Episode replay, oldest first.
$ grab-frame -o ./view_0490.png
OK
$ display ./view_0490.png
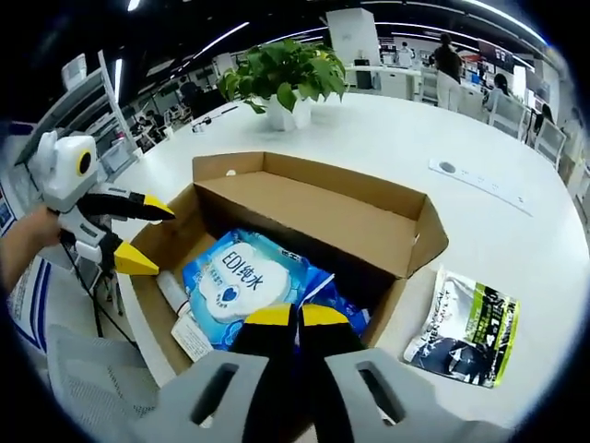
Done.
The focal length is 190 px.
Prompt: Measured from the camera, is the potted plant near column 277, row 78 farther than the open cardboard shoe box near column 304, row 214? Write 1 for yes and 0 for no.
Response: 1

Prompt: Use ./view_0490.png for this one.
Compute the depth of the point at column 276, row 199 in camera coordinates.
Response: 23.1 centimetres.

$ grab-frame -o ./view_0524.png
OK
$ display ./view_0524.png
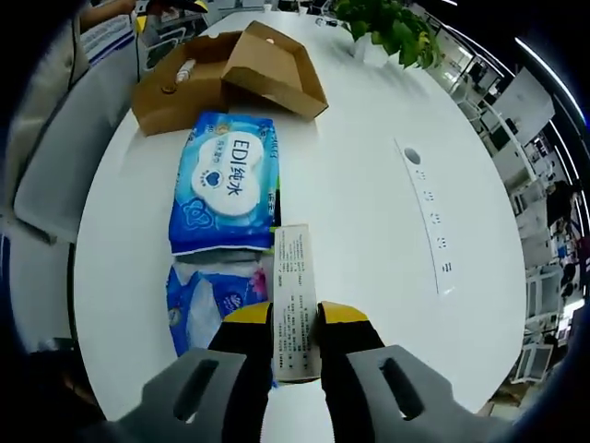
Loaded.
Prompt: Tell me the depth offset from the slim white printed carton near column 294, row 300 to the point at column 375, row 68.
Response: 35.9 centimetres.

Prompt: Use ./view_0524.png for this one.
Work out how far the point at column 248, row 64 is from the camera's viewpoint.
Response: 23.5 centimetres.

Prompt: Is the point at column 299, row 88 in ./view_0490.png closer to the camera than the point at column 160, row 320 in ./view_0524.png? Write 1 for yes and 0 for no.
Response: 0

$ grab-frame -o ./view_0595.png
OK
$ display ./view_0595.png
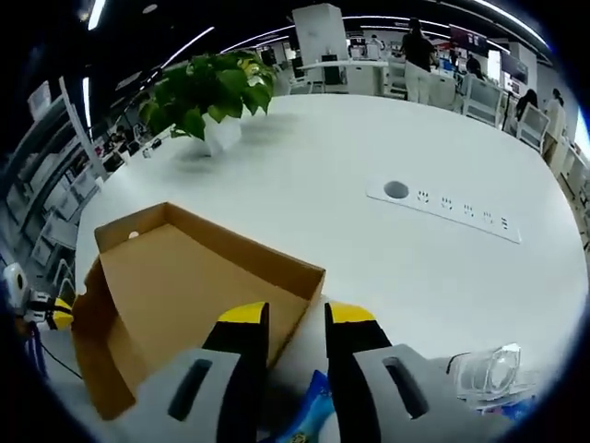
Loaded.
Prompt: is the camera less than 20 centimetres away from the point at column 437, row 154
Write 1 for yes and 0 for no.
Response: 0

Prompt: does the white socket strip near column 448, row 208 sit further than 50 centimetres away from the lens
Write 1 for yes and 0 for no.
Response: 0

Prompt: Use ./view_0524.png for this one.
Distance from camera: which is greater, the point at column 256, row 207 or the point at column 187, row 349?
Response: The point at column 256, row 207.

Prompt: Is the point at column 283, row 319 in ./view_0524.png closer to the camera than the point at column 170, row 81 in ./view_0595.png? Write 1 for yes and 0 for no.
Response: 1

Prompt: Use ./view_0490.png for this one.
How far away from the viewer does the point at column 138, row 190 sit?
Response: 56.7 centimetres.

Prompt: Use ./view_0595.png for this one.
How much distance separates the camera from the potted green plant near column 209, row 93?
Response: 33.7 centimetres.

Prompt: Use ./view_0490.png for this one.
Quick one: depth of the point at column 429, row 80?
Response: 167.1 centimetres.

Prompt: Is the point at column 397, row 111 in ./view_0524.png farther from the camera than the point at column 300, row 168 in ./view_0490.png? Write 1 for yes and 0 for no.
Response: 1

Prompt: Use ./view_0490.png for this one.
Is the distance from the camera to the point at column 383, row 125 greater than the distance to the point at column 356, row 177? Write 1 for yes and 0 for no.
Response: 1

